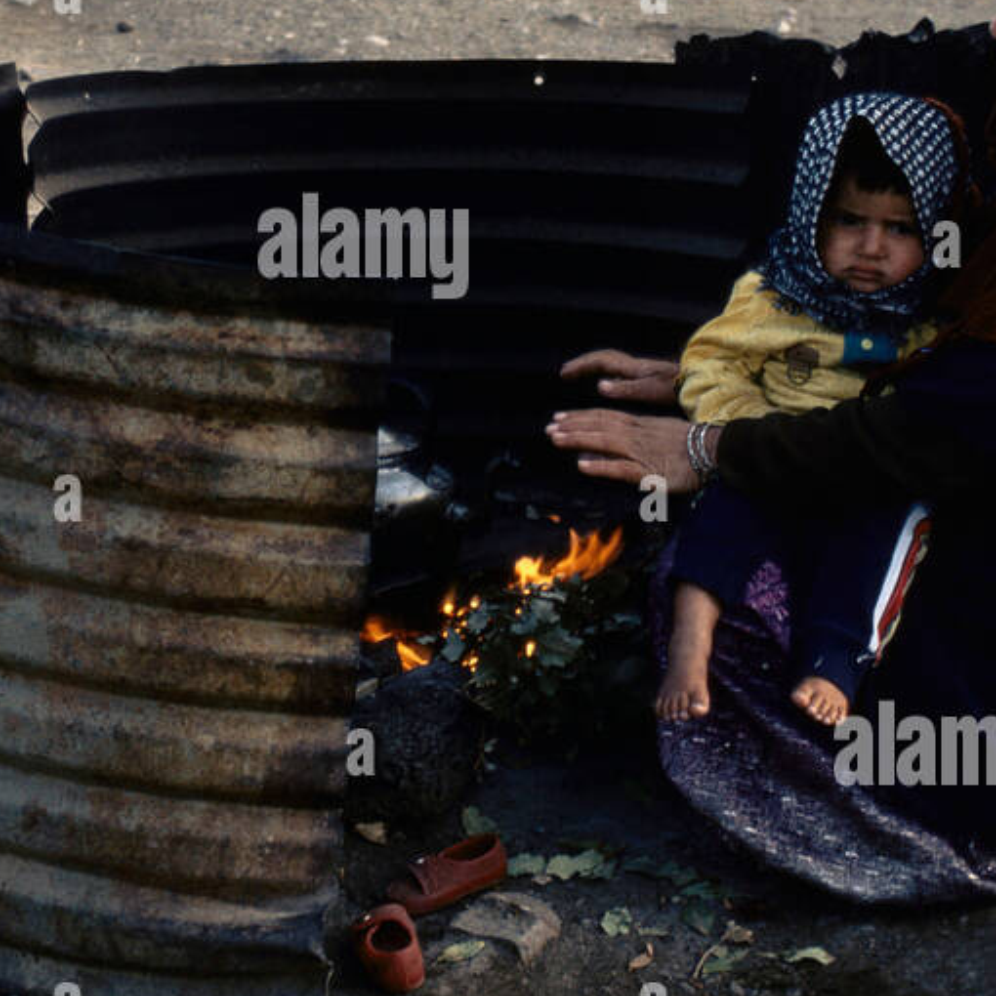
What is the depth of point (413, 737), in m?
3.432
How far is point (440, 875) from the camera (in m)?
3.133
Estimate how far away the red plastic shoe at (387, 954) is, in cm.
286.3
